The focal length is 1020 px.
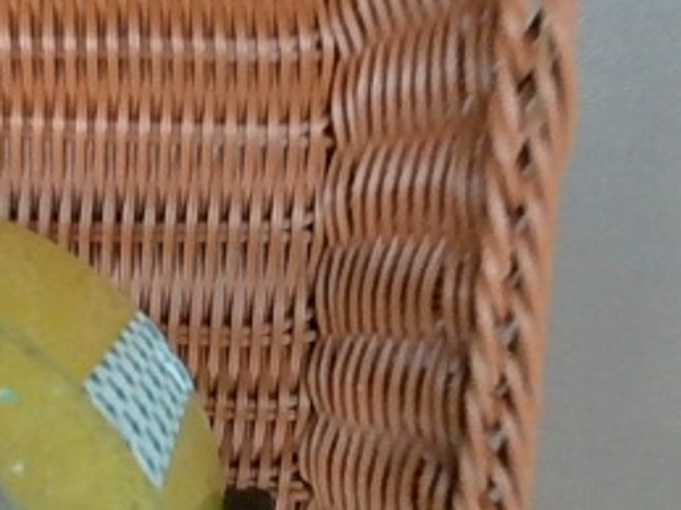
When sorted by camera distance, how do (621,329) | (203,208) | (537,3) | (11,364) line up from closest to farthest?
1. (11,364)
2. (537,3)
3. (203,208)
4. (621,329)

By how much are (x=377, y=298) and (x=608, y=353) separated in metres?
0.07

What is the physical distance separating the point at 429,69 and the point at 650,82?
3.03 inches

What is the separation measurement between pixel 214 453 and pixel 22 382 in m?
0.05

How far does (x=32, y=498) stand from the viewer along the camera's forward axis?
0.11 m

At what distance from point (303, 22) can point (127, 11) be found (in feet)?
0.14

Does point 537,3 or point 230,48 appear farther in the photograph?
point 230,48

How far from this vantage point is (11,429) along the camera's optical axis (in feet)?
0.36

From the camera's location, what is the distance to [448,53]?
0.22 metres

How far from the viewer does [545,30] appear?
198mm

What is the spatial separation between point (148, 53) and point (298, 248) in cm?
6.1

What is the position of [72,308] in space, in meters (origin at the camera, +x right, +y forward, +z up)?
(-0.036, 0.134, -0.007)

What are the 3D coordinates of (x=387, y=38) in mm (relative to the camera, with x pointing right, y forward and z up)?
(11, 235, 50)

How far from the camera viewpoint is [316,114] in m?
0.25

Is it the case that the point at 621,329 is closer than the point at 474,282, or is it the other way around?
the point at 474,282

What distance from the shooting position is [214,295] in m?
0.26

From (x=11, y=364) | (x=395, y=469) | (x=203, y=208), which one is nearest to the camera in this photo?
(x=11, y=364)

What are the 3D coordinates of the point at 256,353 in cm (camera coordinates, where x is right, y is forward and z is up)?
(-2.2, 26.0, -2.5)

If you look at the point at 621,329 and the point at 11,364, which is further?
the point at 621,329

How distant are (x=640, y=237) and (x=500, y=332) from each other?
8.3 cm

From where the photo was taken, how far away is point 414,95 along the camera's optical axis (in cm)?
22.7

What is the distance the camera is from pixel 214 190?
0.25 meters

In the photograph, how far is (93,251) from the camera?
252 mm
